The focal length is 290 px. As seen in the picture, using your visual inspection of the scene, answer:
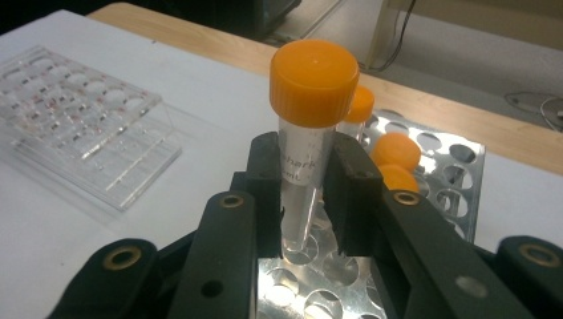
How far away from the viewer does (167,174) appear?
27.7 cm

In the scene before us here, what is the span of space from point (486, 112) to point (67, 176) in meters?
0.49

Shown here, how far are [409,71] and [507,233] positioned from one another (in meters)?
1.56

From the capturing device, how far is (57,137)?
0.21m

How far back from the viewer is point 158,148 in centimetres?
29.2

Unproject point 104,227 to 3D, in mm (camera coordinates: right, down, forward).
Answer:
(-149, 58, 241)

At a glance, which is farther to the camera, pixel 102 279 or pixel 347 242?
pixel 347 242

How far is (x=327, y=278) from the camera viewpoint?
0.485 ft

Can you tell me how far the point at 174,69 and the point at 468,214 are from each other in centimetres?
36.3

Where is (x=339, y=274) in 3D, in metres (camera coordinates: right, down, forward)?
(0.030, 0.060, 0.149)

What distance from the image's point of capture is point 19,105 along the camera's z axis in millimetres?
232

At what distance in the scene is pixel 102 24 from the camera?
45.3 centimetres

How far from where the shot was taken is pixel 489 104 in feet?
4.75

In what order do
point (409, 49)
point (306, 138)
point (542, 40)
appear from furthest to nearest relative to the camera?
1. point (409, 49)
2. point (542, 40)
3. point (306, 138)

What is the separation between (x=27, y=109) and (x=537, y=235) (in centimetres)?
43.7

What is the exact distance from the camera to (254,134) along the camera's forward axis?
1.027 ft

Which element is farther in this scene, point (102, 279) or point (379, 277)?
point (379, 277)
